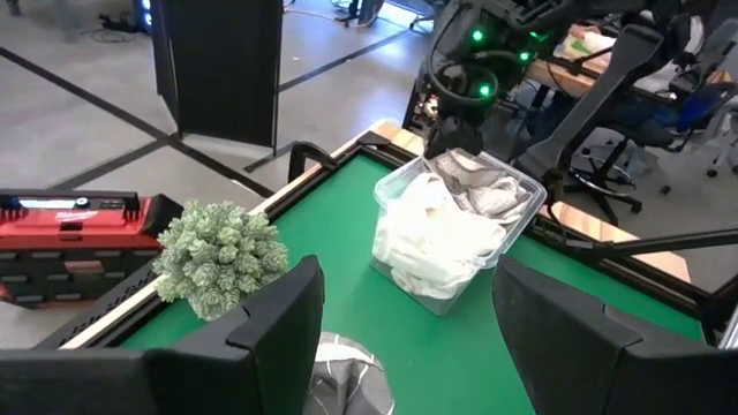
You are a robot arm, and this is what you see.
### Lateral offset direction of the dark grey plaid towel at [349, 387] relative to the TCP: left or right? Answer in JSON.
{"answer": "left"}

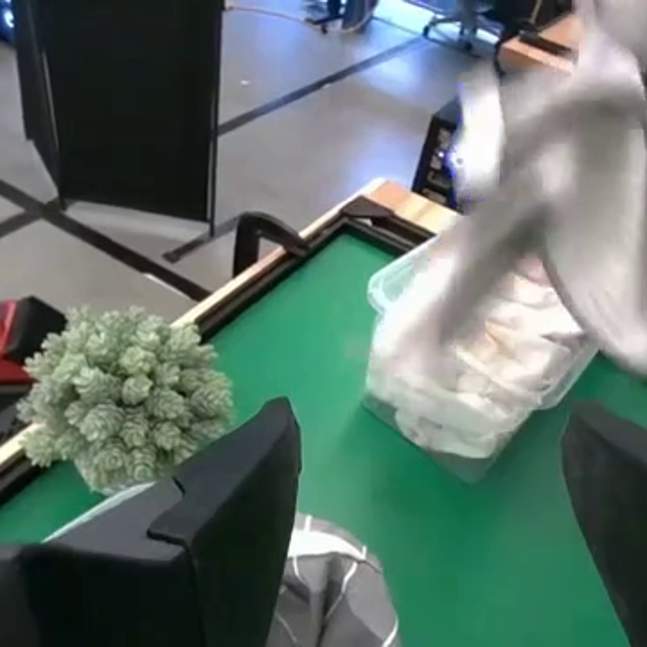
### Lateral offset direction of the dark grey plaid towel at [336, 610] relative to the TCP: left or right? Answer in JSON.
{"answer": "left"}

